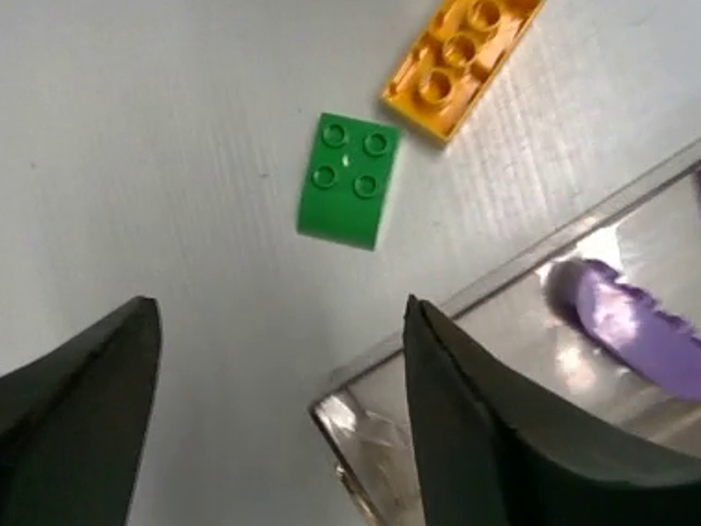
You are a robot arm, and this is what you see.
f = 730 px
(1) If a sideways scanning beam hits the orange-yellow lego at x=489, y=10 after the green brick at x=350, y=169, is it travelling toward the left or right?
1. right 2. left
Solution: 1
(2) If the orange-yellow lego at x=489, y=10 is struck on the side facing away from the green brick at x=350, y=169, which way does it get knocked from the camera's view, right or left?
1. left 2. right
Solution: 1
